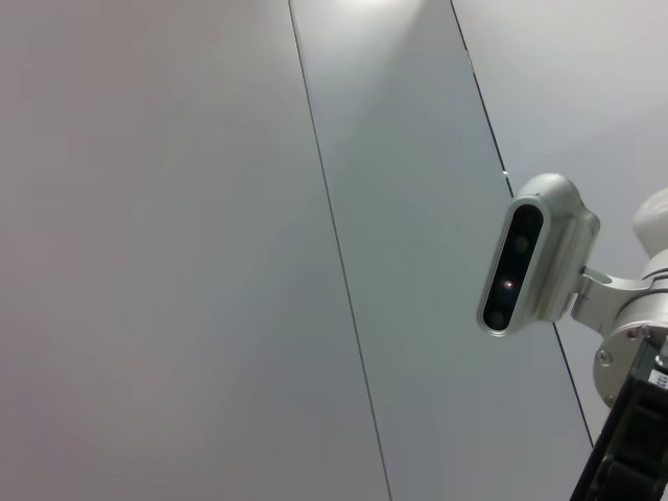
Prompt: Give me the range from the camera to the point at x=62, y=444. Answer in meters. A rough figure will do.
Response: 0.43 meters.

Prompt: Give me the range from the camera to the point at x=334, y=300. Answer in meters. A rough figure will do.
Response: 0.66 meters.

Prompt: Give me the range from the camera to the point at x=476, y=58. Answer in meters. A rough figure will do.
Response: 1.12 meters.

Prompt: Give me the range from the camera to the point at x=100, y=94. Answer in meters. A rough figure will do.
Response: 0.56 meters.

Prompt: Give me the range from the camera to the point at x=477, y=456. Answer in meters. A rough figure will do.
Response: 0.71 meters.

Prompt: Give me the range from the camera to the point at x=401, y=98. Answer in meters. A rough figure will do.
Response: 0.92 meters.

